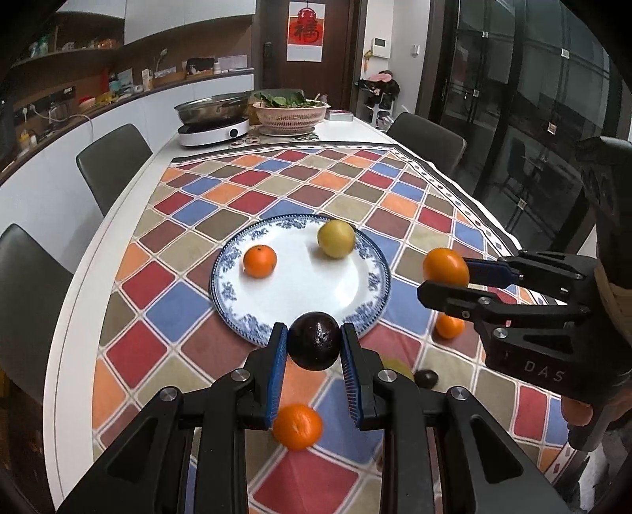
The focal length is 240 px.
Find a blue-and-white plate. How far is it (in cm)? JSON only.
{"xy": [300, 289], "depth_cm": 28.1}
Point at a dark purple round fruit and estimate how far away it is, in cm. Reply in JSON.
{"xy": [315, 345], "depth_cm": 10.5}
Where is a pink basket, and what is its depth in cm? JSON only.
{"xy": [290, 115], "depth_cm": 60.8}
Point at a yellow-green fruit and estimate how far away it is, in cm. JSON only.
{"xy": [336, 238], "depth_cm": 29.2}
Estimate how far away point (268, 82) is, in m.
1.718
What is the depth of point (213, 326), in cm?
24.3
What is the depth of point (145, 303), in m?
0.253
